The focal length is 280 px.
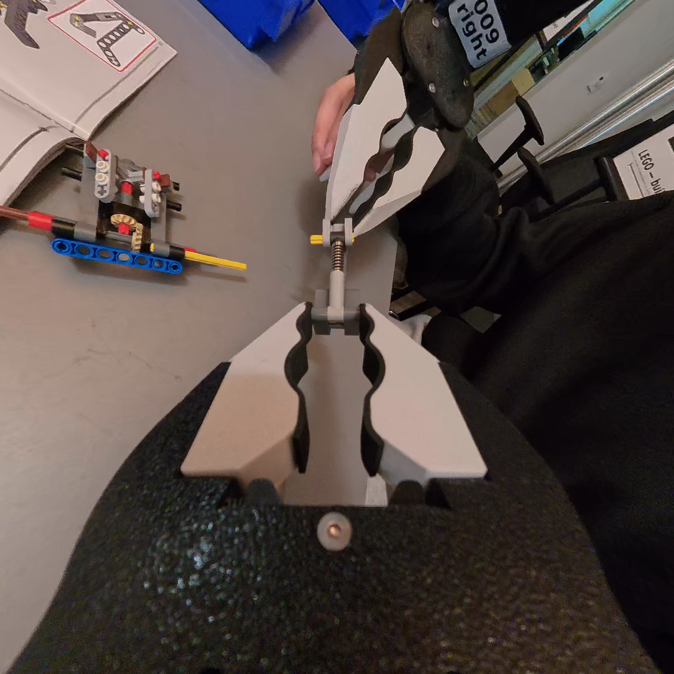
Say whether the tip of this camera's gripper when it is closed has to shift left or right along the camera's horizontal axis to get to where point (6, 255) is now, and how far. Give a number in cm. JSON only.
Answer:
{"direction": "left", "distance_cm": 16.4}

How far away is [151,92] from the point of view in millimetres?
214

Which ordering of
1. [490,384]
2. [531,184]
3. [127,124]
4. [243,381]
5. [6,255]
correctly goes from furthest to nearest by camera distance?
[531,184] > [490,384] > [127,124] > [6,255] > [243,381]

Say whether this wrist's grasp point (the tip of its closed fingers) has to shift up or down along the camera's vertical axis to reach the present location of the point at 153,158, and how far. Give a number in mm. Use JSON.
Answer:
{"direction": "up", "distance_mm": 112}

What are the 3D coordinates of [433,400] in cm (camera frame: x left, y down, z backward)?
(-2.8, 1.8, -8.2)

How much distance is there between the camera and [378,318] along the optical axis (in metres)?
0.120

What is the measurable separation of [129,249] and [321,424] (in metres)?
0.172

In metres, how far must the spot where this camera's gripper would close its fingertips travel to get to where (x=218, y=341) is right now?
0.090

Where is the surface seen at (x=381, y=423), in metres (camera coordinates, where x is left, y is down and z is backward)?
(-0.012, 0.023, -0.075)

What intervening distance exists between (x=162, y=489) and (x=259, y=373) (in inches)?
1.53

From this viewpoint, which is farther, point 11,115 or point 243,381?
point 11,115

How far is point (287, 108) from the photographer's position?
0.306 meters

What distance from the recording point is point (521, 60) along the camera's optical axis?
131.35 inches

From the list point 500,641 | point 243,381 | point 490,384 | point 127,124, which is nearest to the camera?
point 500,641

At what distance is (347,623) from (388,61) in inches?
9.42

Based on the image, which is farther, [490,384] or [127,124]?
[490,384]

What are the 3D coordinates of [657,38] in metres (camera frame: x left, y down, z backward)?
(-2.838, -2.639, -2.503)

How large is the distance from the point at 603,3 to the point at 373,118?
5.043 m

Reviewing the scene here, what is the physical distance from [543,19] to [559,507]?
24.0 cm

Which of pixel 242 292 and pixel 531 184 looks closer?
pixel 242 292

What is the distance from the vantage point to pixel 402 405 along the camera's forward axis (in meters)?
0.080

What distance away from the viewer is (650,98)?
2500mm

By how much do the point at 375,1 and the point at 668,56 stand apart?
13.495 feet

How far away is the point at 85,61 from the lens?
187 mm

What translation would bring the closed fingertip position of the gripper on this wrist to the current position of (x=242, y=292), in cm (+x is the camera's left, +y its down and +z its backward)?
(7.1, -1.9, -5.8)

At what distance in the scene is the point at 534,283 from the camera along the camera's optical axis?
34.7 cm

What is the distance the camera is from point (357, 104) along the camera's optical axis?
15.6 cm
